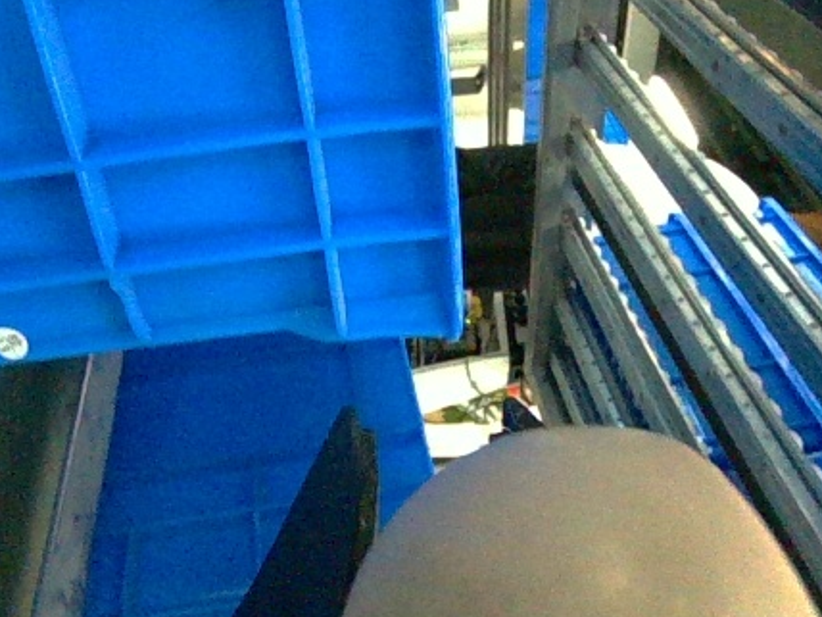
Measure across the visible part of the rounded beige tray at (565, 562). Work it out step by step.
Actual span ~ 4.0 cm
Opposite edges: (365, 562), (790, 562)
Span in the image = 790 - 365 = 425 px
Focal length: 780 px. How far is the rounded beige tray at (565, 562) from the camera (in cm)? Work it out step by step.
Depth = focal length * actual span / span in the image = 780 * 4.0 / 425 = 7.3 cm
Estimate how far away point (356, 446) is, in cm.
9.6
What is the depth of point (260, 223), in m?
0.181
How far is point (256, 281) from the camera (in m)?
0.190
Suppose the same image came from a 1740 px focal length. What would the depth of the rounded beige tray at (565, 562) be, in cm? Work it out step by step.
Depth = focal length * actual span / span in the image = 1740 * 4.0 / 425 = 16.4 cm
